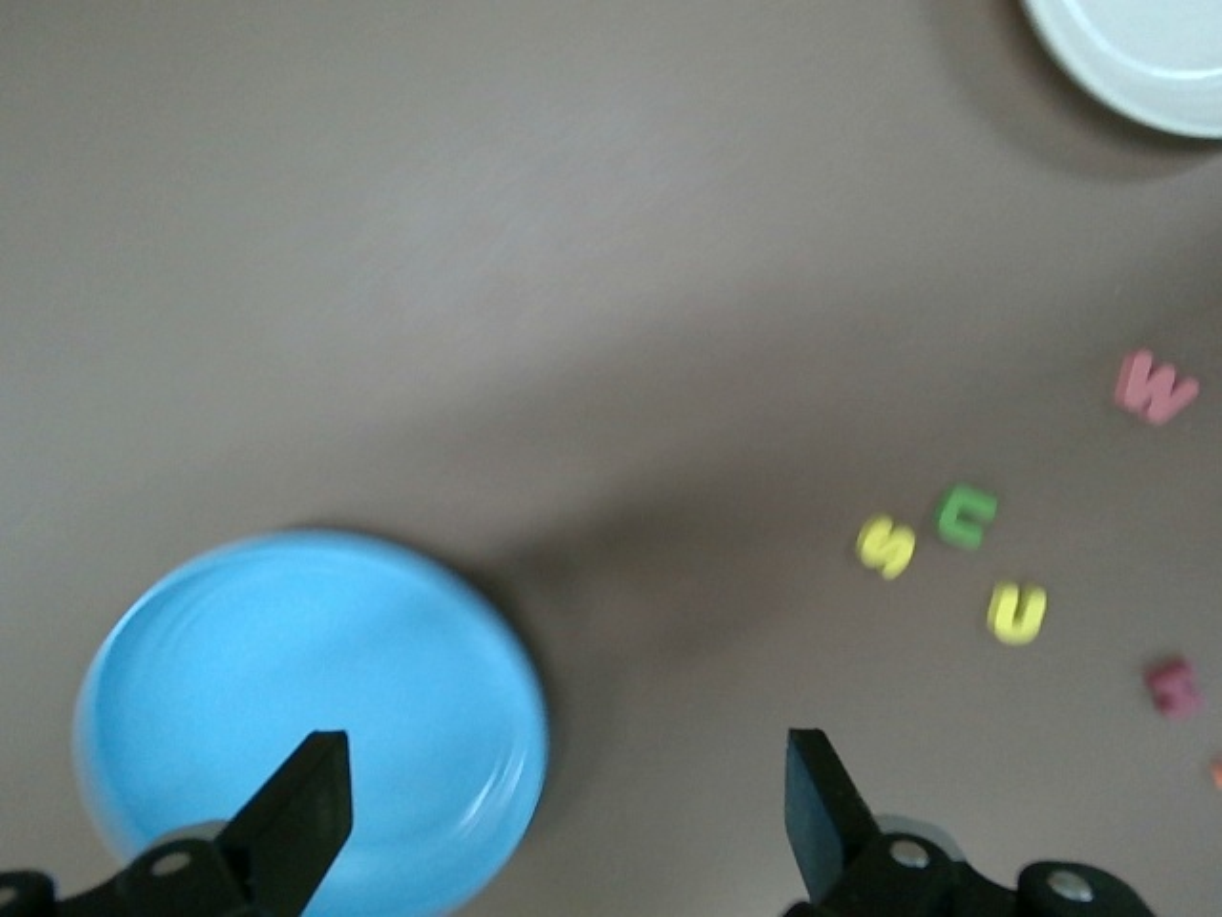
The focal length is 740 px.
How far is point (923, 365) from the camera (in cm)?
32.9
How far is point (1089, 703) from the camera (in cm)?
37.3
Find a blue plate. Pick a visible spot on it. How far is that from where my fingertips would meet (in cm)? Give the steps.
Where the fingertips would meet: pixel (570, 746), depth ≈ 16.4 cm
Blue plate: pixel (291, 635), depth ≈ 32.8 cm
Forward = object depth - fingertip depth = 32.8 - 16.4 = 16.4 cm
Right of the fingertips ≈ -13.5 cm
Down from the fingertips ≈ 1.3 cm
Distance = √(forward² + right² + down²) = √(16.4² + (-13.5)² + 1.3²) = 21.3 cm
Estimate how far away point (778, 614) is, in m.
0.35
